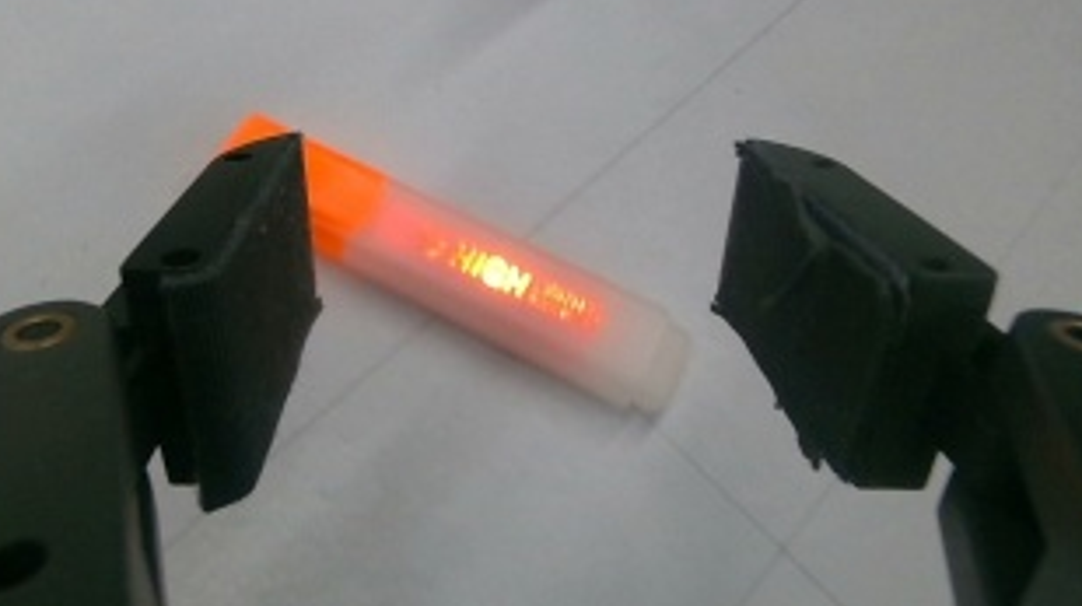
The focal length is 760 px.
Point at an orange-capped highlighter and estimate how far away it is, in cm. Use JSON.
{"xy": [516, 295], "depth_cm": 17.3}
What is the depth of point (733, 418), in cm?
18.0
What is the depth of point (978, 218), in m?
0.21
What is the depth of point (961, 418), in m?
0.08
